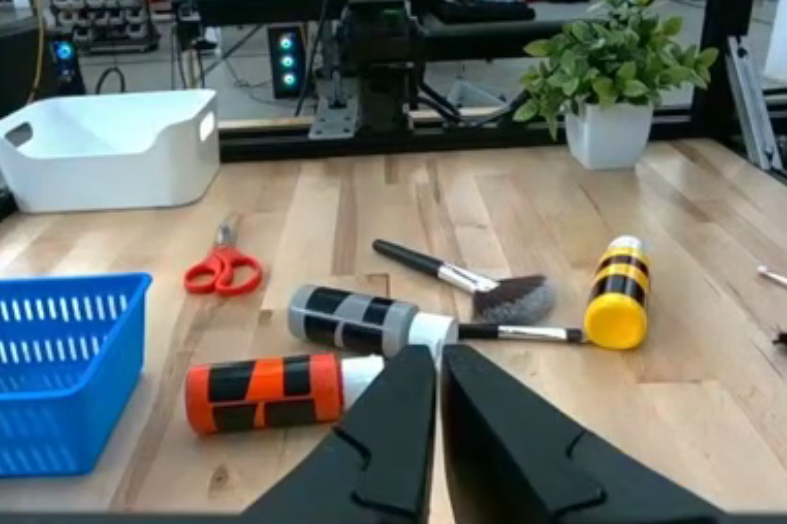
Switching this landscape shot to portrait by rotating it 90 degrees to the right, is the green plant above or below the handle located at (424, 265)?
Below
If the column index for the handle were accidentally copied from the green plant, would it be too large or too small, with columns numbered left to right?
Too large
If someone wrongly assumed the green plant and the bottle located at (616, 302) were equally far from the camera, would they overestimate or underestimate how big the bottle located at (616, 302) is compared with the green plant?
Overestimate
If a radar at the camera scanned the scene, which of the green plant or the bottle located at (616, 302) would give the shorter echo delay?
The bottle
